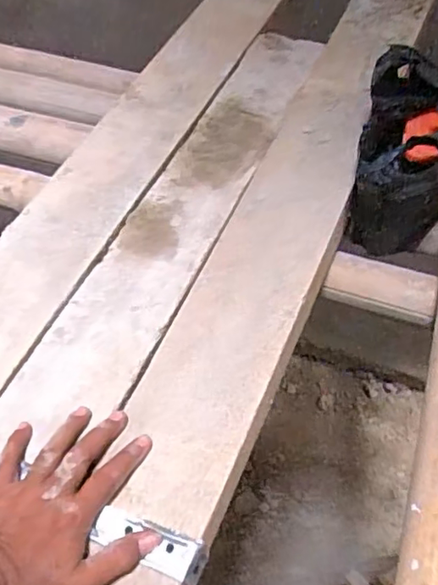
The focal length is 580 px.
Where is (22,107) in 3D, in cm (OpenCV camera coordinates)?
(-32.8, -30.5, 101.6)

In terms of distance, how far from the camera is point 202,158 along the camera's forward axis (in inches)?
29.76

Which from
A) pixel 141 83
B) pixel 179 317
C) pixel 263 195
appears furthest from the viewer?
pixel 141 83

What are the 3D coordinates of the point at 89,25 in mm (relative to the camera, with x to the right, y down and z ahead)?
(-334, -681, 1593)

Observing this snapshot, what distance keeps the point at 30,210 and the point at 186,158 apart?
8.06 inches

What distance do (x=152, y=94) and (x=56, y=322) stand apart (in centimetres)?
40.1

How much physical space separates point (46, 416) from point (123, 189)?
315 millimetres

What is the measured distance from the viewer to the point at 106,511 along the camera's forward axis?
18.56 inches

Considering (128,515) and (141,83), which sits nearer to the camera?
(128,515)

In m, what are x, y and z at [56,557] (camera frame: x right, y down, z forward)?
(-0.122, 0.199, 0.416)

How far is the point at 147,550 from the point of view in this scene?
0.446 m

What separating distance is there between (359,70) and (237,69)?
174mm

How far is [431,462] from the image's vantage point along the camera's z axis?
50.6 cm

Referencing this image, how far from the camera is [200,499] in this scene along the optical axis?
471mm

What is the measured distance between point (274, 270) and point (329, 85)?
354 mm

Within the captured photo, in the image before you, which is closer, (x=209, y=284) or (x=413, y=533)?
(x=413, y=533)

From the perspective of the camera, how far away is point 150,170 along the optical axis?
747mm

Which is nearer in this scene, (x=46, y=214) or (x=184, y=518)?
(x=184, y=518)

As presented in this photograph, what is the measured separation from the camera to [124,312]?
0.599 meters

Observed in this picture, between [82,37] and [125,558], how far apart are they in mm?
1514

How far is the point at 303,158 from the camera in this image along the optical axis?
738mm

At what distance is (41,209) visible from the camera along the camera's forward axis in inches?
27.65

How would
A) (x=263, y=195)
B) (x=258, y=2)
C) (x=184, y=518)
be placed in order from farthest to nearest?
1. (x=258, y=2)
2. (x=263, y=195)
3. (x=184, y=518)
